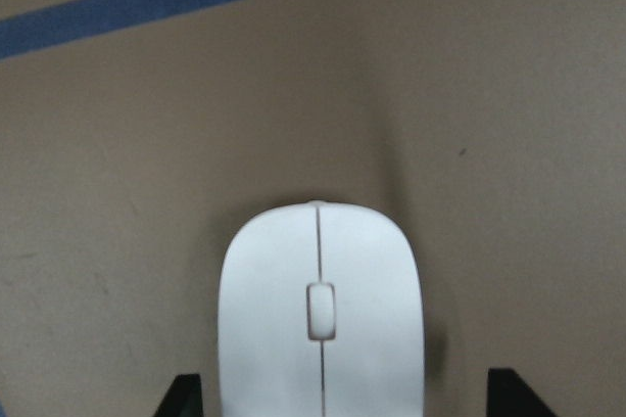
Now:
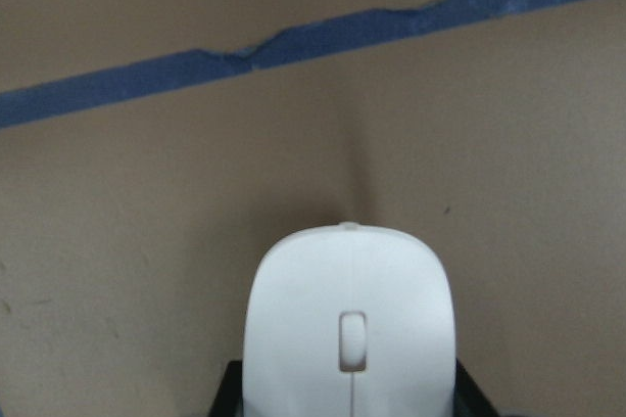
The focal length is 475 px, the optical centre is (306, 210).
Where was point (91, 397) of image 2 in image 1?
[82, 358]
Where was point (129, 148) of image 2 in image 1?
[113, 86]
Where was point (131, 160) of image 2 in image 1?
[115, 100]
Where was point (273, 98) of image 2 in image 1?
[269, 27]
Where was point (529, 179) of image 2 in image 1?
[552, 116]
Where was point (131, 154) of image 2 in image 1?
[115, 93]
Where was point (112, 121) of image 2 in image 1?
[94, 55]
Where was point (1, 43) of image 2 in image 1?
out of view
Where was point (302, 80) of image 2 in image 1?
[301, 6]
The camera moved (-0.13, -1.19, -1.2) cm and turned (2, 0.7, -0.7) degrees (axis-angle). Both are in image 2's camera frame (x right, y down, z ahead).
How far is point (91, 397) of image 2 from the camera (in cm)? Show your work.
Same point in image 1: (82, 358)
Lens distortion: small
With the camera's turn undone = (82, 358) rotated by (-2, -0.7, 0.7) degrees = (70, 374)
Disparity in y = 374 - 397 = -23 px
Pixels from centre = 374 - 210 = 164 px
Depth = (focal length · move down - pixels from centre · move ahead) / disparity = (475 · (-1.19) - 164 · (-1.2)) / (-23) = (-565.25 - (-196.8)) / (-23) = -368.45 / (-23) = 16.0 cm
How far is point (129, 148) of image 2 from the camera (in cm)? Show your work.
Same point in image 1: (113, 86)
Lens distortion: small
With the camera's turn undone = (113, 86) rotated by (-2, -0.7, 0.7) degrees = (109, 101)
Disparity in y = 101 - 148 = -47 px
Pixels from centre = 101 - 210 = -109 px
Depth = (focal length · move down - pixels from centre · move ahead) / disparity = (475 · (-1.19) - (-109) · (-1.2)) / (-47) = (-565.25 - 130.8) / (-47) = -696.05 / (-47) = 14.8 cm
